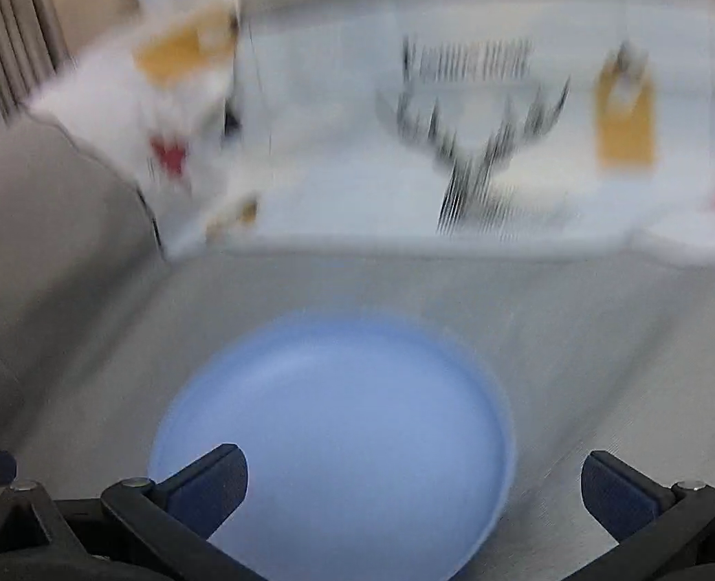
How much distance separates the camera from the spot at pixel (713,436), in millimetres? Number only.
231
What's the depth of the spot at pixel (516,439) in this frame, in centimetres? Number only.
26.7
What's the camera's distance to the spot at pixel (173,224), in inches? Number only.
19.7
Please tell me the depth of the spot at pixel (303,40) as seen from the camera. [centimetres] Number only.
50.4
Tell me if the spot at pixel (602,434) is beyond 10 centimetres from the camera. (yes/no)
yes
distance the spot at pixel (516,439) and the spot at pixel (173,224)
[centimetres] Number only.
39.2
